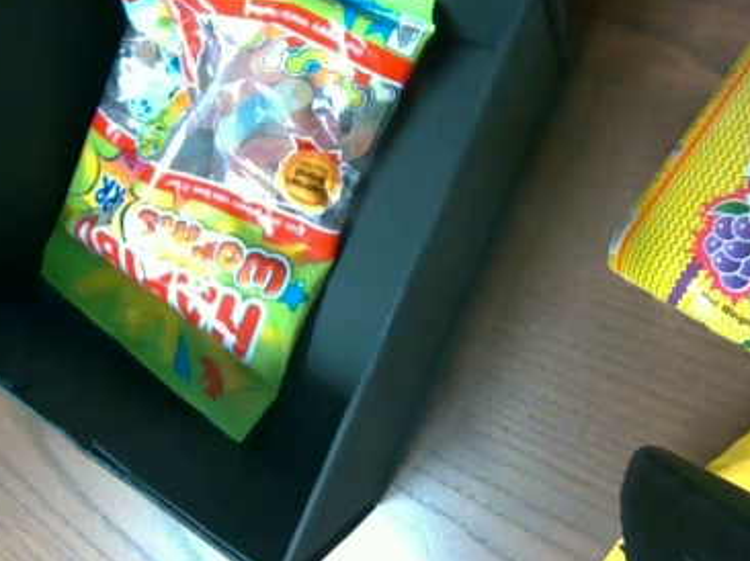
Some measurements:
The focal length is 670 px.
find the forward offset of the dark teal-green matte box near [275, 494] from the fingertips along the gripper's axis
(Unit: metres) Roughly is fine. approx. 0.11 metres
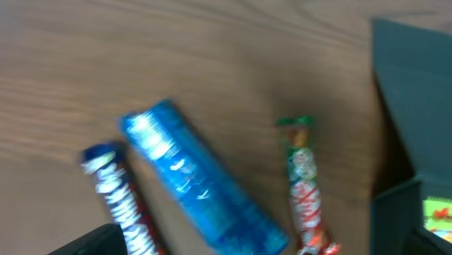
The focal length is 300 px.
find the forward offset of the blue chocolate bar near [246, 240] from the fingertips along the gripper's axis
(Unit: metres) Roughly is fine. approx. 0.10 metres
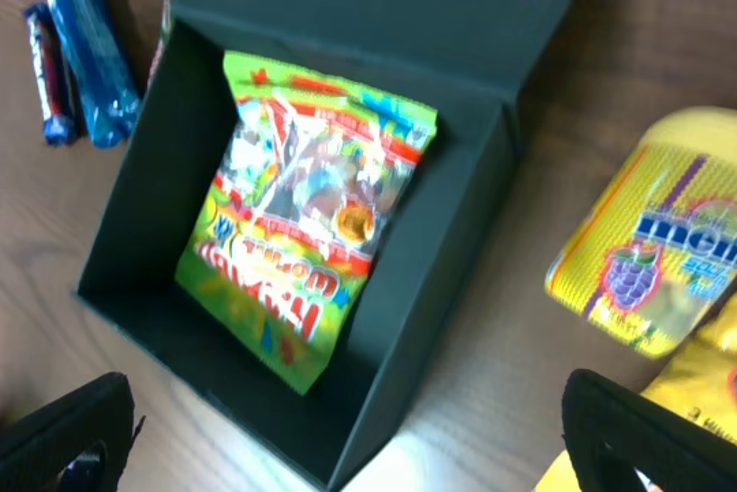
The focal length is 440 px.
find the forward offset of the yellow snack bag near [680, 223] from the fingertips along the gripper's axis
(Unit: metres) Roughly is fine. approx. 0.08 metres
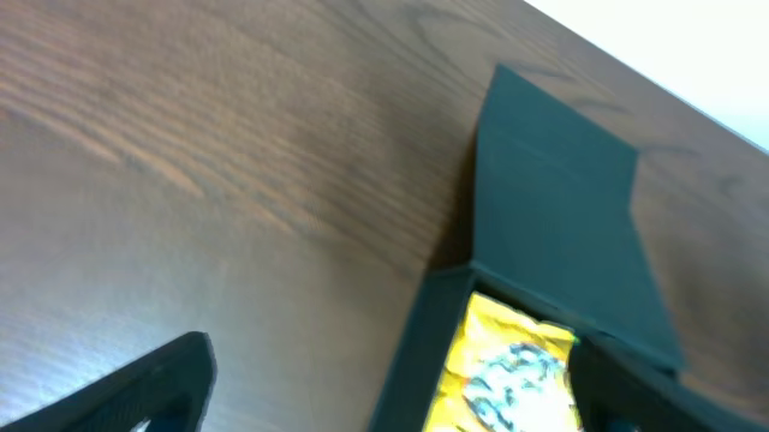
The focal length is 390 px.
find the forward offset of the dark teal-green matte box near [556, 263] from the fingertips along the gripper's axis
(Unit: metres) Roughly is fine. approx. 0.19 metres
